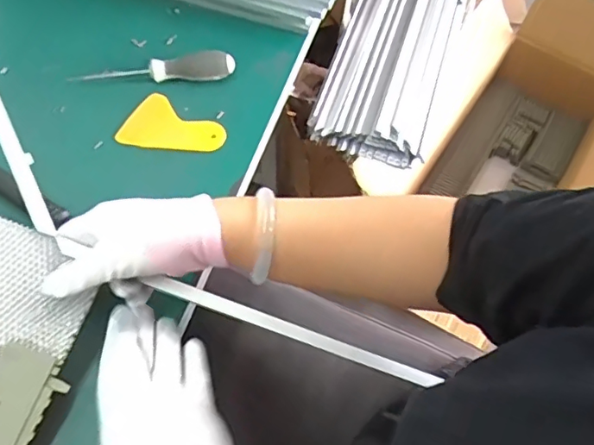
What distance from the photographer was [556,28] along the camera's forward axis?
1.121 metres

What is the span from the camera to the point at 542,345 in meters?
0.305

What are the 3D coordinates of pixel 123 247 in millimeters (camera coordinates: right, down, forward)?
(-127, 18, 405)

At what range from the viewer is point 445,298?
0.411 meters

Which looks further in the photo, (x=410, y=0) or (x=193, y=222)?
(x=410, y=0)

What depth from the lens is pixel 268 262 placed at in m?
0.424

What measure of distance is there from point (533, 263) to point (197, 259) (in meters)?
0.234

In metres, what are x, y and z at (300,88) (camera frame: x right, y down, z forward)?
(0.009, -0.309, 1.266)

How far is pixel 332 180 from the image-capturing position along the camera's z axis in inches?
44.32

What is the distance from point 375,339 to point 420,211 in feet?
0.810

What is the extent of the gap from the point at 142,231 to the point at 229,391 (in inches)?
7.83

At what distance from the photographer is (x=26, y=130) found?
22.25 inches

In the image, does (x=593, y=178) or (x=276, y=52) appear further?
(x=593, y=178)

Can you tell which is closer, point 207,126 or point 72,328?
point 72,328

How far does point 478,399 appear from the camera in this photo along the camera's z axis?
0.315m

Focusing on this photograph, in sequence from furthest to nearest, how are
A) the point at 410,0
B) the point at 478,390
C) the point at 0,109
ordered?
the point at 410,0 → the point at 0,109 → the point at 478,390

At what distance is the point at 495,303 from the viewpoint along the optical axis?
0.358 metres

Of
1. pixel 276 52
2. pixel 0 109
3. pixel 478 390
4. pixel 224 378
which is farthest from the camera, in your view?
pixel 276 52

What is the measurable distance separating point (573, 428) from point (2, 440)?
37.0cm

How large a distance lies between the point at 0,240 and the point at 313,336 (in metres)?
0.261

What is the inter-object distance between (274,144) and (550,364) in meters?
1.001

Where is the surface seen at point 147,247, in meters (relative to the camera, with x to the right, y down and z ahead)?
(-0.109, 0.019, 0.400)

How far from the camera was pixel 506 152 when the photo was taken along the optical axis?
1.231 metres
